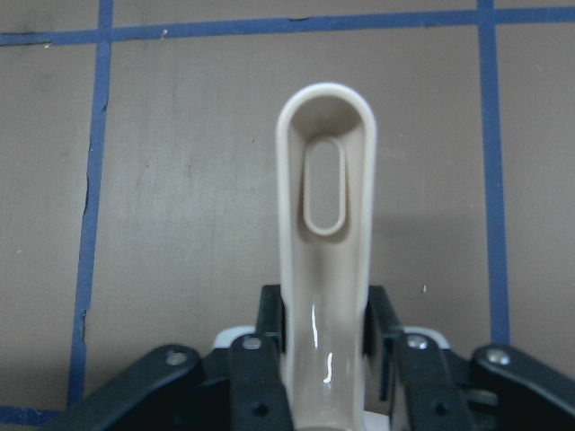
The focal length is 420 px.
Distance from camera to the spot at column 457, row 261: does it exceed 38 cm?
no

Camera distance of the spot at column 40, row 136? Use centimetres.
26.6 cm

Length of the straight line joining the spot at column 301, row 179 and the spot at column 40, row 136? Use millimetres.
198 mm

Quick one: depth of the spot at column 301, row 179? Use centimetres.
16.2 cm

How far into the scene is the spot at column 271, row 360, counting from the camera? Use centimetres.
9.8 cm

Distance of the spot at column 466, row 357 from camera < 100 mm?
no

